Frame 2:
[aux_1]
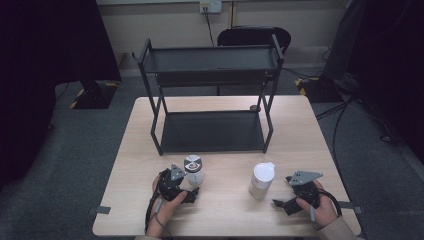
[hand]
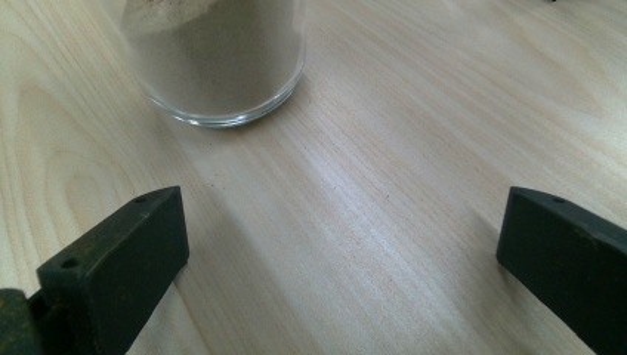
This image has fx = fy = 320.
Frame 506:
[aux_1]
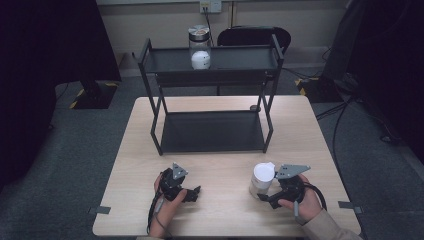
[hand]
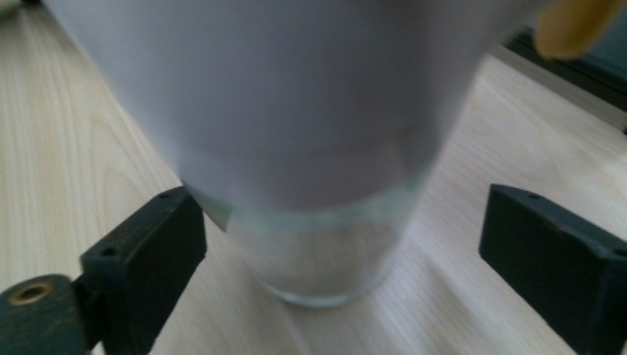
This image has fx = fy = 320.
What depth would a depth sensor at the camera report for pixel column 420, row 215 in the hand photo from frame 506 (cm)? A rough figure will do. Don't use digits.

Fourteen centimetres

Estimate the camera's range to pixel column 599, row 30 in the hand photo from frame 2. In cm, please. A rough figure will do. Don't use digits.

Eighteen centimetres

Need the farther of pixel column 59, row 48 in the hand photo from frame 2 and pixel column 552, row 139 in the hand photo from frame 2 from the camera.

Pixel column 59, row 48 in the hand photo from frame 2

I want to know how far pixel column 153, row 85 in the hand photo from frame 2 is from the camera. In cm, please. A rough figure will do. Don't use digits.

Fourteen centimetres

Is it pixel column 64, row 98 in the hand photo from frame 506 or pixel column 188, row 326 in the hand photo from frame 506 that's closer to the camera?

Pixel column 188, row 326 in the hand photo from frame 506

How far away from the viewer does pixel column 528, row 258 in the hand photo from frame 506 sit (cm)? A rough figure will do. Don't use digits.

Eight centimetres

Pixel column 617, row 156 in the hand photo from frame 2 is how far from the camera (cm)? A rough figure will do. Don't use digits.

Fifteen centimetres

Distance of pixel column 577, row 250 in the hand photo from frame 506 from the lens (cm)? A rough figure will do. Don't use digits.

Six centimetres

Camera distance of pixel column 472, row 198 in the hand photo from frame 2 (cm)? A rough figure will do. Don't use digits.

Fourteen centimetres

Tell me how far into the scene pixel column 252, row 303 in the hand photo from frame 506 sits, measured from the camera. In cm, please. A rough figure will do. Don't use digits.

Thirteen centimetres

